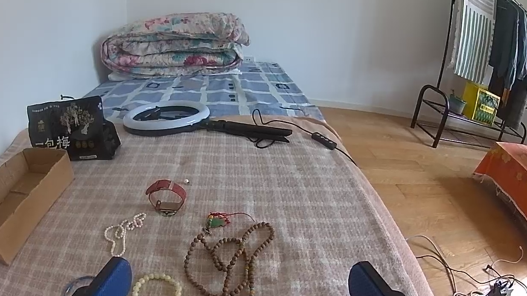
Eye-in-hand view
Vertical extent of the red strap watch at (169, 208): 5.2 centimeters
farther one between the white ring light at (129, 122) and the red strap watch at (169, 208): The white ring light
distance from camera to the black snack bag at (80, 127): 50.5 centimeters
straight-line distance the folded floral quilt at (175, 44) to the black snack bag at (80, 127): 84.3 centimeters
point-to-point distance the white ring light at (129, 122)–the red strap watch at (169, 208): 36.0 centimeters
